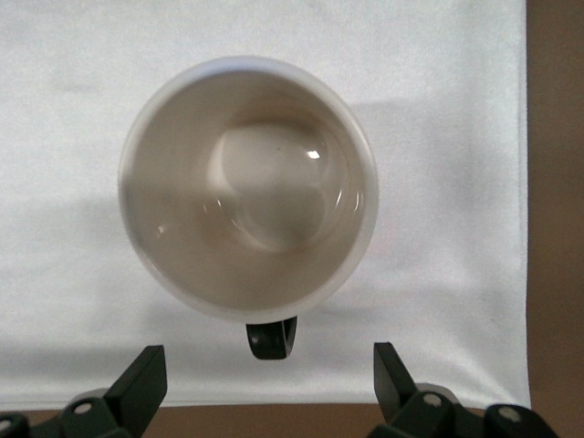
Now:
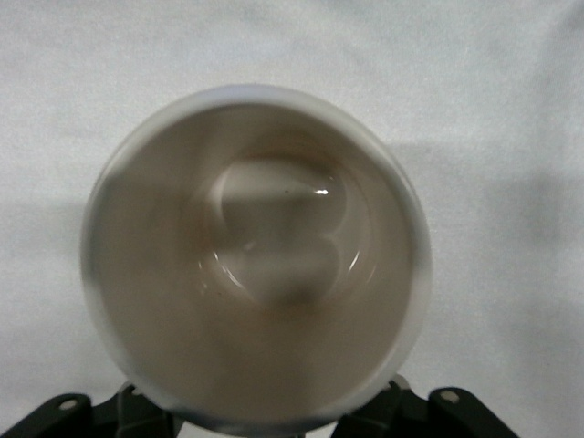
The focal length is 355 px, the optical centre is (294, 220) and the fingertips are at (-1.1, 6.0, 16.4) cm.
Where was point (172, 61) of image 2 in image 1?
[151, 18]
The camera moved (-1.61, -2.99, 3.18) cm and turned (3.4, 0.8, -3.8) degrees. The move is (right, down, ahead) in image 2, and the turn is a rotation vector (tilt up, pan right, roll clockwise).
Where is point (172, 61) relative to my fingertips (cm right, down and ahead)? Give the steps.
Same point in image 1: (151, 18)
Lens distortion: small
Corrected for the turn = (151, 18) rotated by (-3.4, -0.8, 3.8) degrees = (163, 35)
Parallax in y = 35 - 61 = -26 px
Pixels from centre = 35 - 220 = -185 px
Depth = (focal length × move down - pixels from centre × move ahead) / parallax = (355 × (-2.99) - (-185) × 3.18) / (-26) = (-1061.45 - (-588.3)) / (-26) = -473.15 / (-26) = 18.2 cm
Right of the camera = (x - centre x) × depth / focal length = (172 - 294) × 18.2 / 355 = -6.3 cm
Down from the camera = (y - centre y) × depth / focal length = (61 - 220) × 18.2 / 355 = -8.2 cm
Offset = (right, down, depth) - fingertips = (-6.3, -8.2, 18.2) - (-1.1, 6.0, 16.4) = (-5.2, -14.2, 1.8) cm
Between the fingers? no
